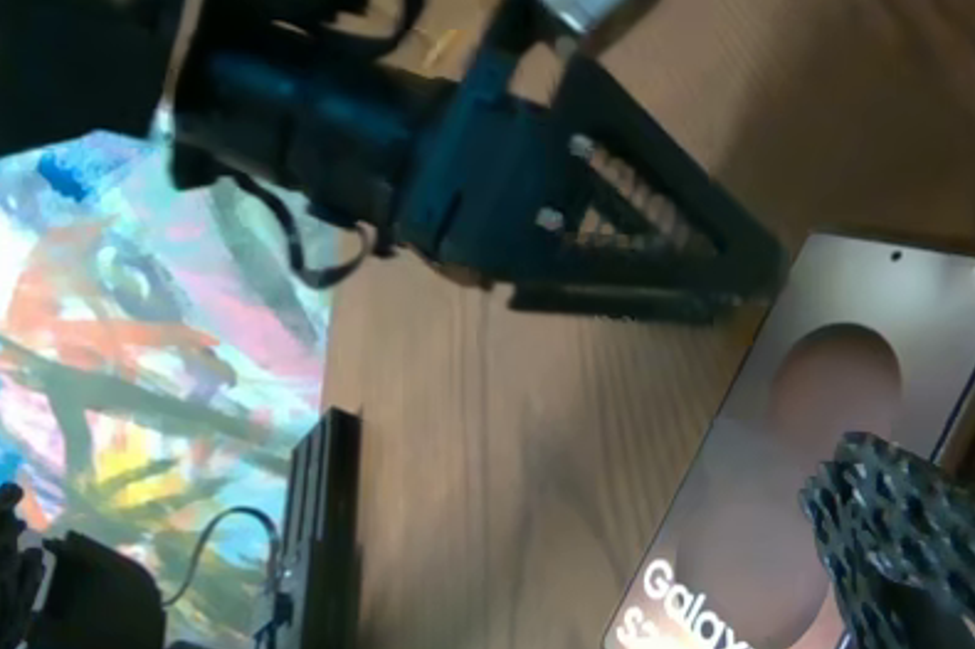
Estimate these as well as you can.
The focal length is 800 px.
Q: What's the distance to the phone at <894, 326> from the camera position in centimetres?
A: 22.5
Q: Work out how far left or right the phone at <894, 326> is from the claw. Measure in centimetres.
A: right by 14.2
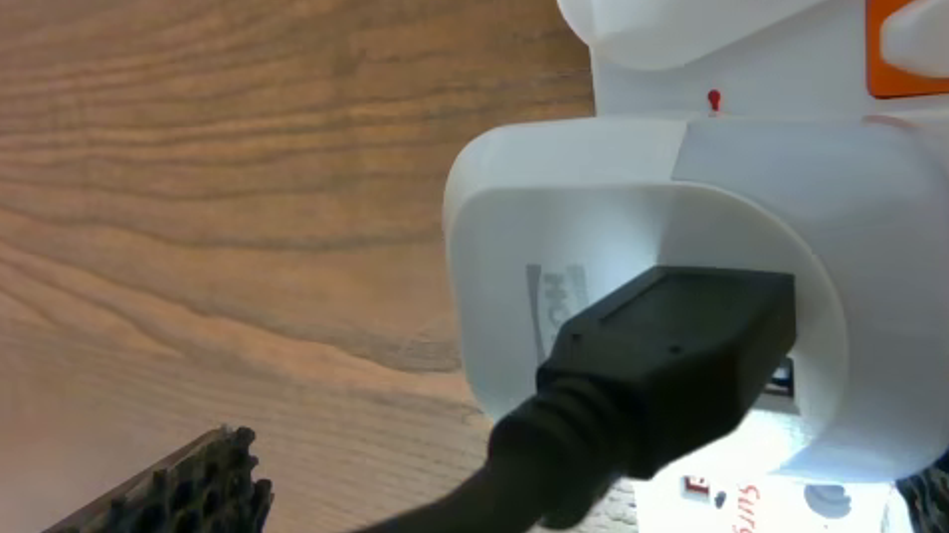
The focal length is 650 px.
Q: What's the distance to the white plastic adapter at <589, 199> from the camera position in centimetres?
A: 7.8
Q: Work out how far left or right the white plastic adapter at <589, 199> is from the claw. Measure in centimetres.
A: right by 0.5
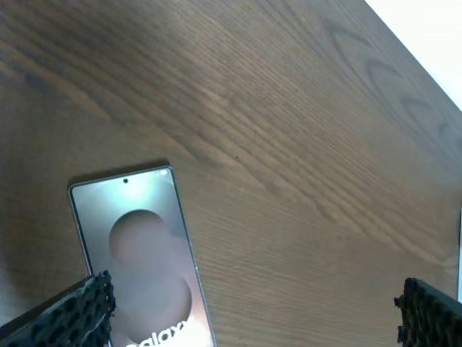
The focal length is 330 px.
Q: What's the distance to the phone at <126, 207> from the camera position in centimetres?
A: 24.5
Q: Work out how far left or right the phone at <126, 207> is from the claw. Measure in centimetres.
A: left by 10.3
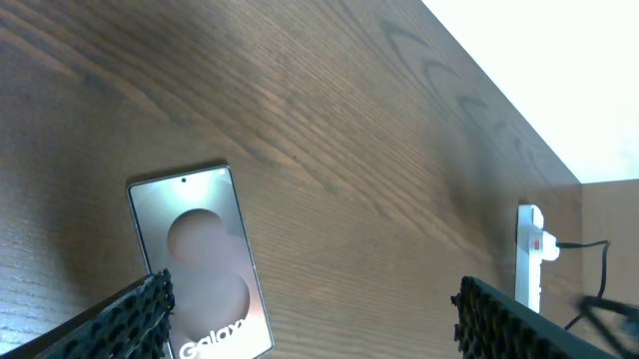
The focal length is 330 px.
Q: What's the distance to the phone at <185, 207> from the camera position in centimetres?
A: 24.5
Q: Work out how far left or right the phone at <185, 207> is from the claw. Measure in centimetres.
A: left by 10.3
